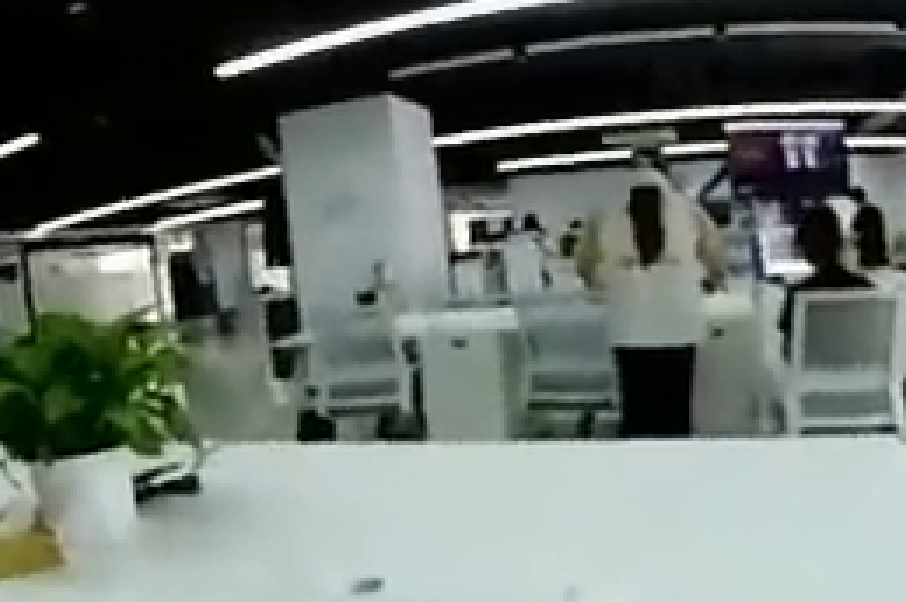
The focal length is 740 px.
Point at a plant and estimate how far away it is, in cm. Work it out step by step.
Location: (82, 386)
Opposite edges: (63, 315), (76, 455)
Apparent span = sqrt((76 - 63)**2 + (455 - 315)**2) = 141 px
Actual span ~ 18.2 cm
Depth = focal length * actual span / apparent span = 740 * 18.2 / 141 = 95.5 cm
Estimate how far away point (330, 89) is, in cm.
543.9
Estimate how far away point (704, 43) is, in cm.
468.4
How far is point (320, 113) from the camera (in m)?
5.617
